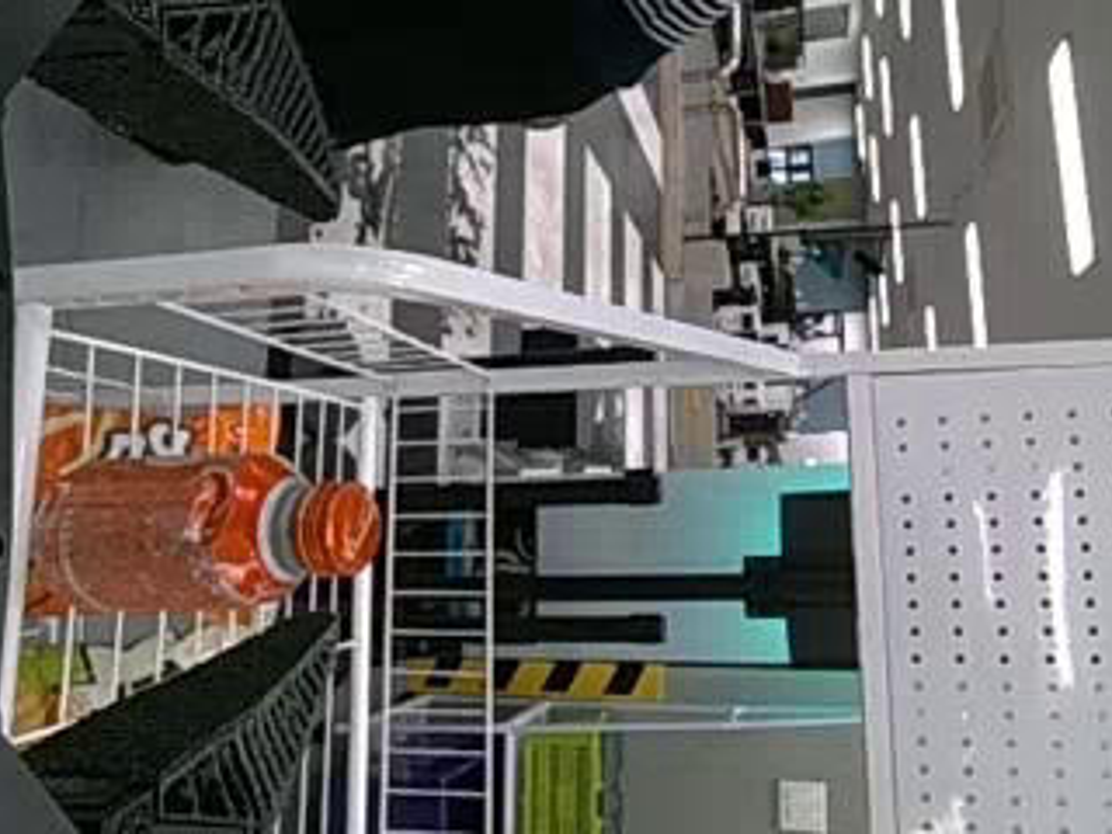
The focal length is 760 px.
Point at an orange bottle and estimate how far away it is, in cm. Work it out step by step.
Pixel: (189, 533)
Opposite edges: (34, 538), (378, 529)
Span in the image = √((378 - 34)² + (538 - 529)²) = 344 px
Real span ≈ 13.4 cm
Depth = focal length · real span / span in the image = 760 · 13.4 / 344 = 29.6 cm
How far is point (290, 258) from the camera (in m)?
0.281
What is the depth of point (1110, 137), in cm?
357.6
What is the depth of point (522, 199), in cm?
338.3
